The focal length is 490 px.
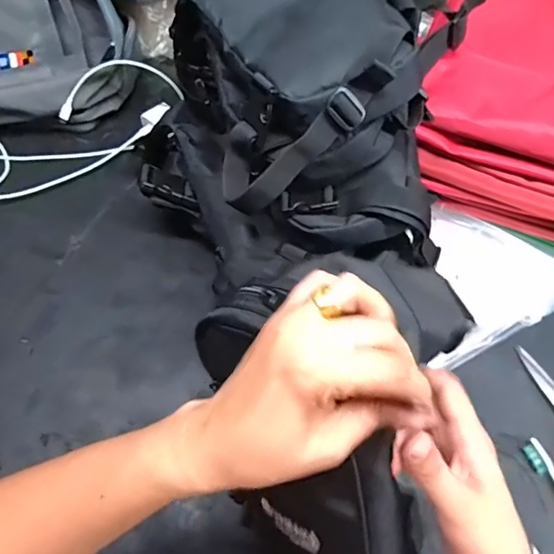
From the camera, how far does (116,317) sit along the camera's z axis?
0.56m

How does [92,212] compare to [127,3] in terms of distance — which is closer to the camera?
[92,212]

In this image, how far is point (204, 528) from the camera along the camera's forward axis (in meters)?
0.45

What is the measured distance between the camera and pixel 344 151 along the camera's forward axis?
1.465ft

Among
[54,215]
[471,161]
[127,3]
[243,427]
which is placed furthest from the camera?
[127,3]

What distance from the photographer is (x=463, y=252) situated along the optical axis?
1.982 feet

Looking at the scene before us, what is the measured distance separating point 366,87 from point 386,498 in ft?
1.00

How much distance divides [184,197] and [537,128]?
40.3 centimetres

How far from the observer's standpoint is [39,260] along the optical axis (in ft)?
1.98

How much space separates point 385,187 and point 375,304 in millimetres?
241

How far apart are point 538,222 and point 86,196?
58.9 centimetres

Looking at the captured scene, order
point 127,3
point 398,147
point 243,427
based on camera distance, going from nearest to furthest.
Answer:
point 243,427
point 398,147
point 127,3

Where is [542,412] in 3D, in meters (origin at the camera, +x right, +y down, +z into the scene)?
(0.282, 0.143, 0.511)

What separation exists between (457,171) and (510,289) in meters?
0.16

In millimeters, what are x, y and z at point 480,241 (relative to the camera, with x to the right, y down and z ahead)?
(258, -46, 611)

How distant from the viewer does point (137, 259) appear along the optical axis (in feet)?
1.99

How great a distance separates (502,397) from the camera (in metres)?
0.53

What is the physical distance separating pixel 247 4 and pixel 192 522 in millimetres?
515

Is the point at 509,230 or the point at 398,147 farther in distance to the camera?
the point at 509,230

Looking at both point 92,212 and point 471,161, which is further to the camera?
point 92,212

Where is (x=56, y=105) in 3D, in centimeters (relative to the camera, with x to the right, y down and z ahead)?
(-30.3, -23.9, 68.2)

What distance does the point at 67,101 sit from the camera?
26.84 inches

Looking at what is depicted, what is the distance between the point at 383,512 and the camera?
11.37 inches
